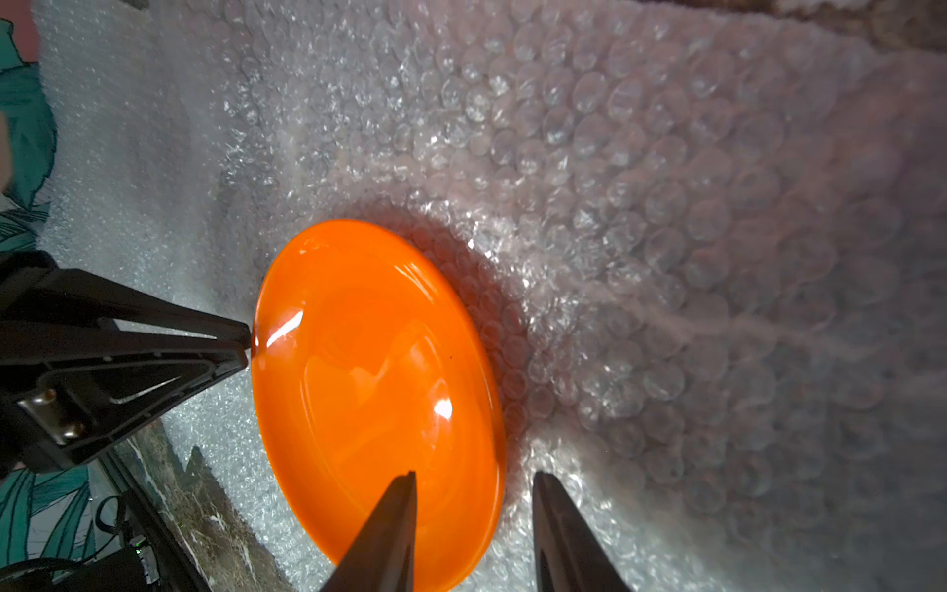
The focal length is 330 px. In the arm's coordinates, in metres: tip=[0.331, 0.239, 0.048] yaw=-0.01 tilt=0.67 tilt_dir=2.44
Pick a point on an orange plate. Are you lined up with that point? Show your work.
Orange plate: at (376, 399)
Spot straight below the gripper: (498, 465)
Offset right in the picture ~ -0.061 m
Offset up in the picture ~ 0.008 m
Picture right, in the arm's axes = (cos(yaw), sin(yaw)) = (cos(-0.01), sin(-0.01)) = (1.000, -0.010)
Picture up, in the arm's axes = (-sin(yaw), cos(yaw)) = (0.010, 1.000)
Move = offset right * picture right + offset up * picture up = -0.061 * (1.000, -0.010) + 0.008 * (0.010, 1.000) = (-0.061, 0.009) m
Goal = tip + move = (0.331, 0.239) + (-0.061, 0.009) = (0.270, 0.248) m
Distance to move = sqrt((-0.061)**2 + 0.009**2) = 0.062 m
Lined up (within 0.02 m)? 0.062 >= 0.02, so no
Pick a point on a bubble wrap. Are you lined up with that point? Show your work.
Bubble wrap: at (662, 179)
Spot straight below the gripper: (498, 465)
Offset right in the picture ~ 0.044 m
Offset up in the picture ~ 0.082 m
Picture right, in the arm's axes = (cos(yaw), sin(yaw)) = (cos(-0.01), sin(-0.01)) = (1.000, -0.010)
Picture up, in the arm's axes = (-sin(yaw), cos(yaw)) = (0.010, 1.000)
Move = offset right * picture right + offset up * picture up = 0.044 * (1.000, -0.010) + 0.082 * (0.010, 1.000) = (0.045, 0.082) m
Goal = tip + move = (0.331, 0.239) + (0.045, 0.082) = (0.376, 0.321) m
Distance to move = sqrt(0.045**2 + 0.082**2) = 0.094 m
Lined up (within 0.02 m)? 0.094 >= 0.02, so no
